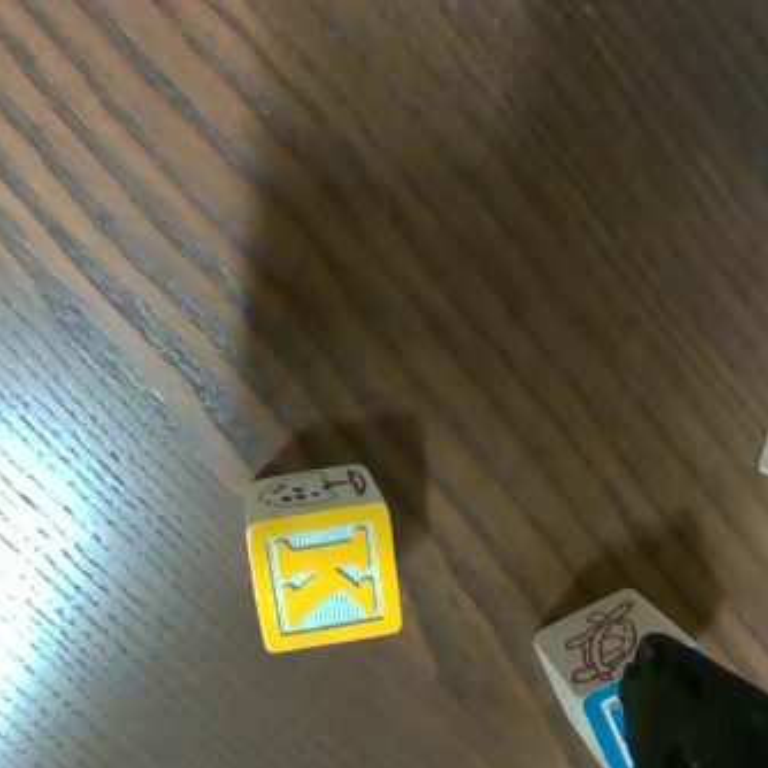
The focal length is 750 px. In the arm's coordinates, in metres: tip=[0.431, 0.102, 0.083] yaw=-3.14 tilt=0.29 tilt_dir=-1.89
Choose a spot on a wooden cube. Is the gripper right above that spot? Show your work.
Wooden cube: pixel (320, 536)
Spot straight below the gripper: (265, 527)
Error right in the picture ≈ 0.012 m
Error up in the picture ≈ -0.002 m
Picture right, in the arm's axes = (cos(yaw), sin(yaw)) = (cos(-3.14), sin(-3.14)) = (-1.000, -0.002)
Picture up, in the arm's axes = (-sin(yaw), cos(yaw)) = (0.002, -1.000)
Move = error right · picture right + error up · picture up = 0.012 · (-1.000, -0.002) + (-0.002) · (0.002, -1.000) = (-0.012, 0.002) m
Target = tip + move = (0.431, 0.102) + (-0.012, 0.002) = (0.419, 0.104) m
Length of the move = √((-0.012)² + 0.002²) = 0.012 m
Lined up (within 0.02 m)? 0.012 < 0.02, so yes
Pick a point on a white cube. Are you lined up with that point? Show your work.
White cube: pixel (585, 644)
Spot straight below the gripper: (265, 527)
Error right in the picture ≈ 0.080 m
Error up in the picture ≈ -0.037 m
Picture right, in the arm's axes = (cos(yaw), sin(yaw)) = (cos(-3.14), sin(-3.14)) = (-1.000, -0.002)
Picture up, in the arm's axes = (-sin(yaw), cos(yaw)) = (0.002, -1.000)
Move = error right · picture right + error up · picture up = 0.080 · (-1.000, -0.002) + (-0.037) · (0.002, -1.000) = (-0.080, 0.037) m
Target = tip + move = (0.431, 0.102) + (-0.080, 0.037) = (0.351, 0.139) m
Length of the move = √((-0.080)² + 0.037²) = 0.088 m
Lined up (within 0.02 m)? 0.088 ≥ 0.02, so no
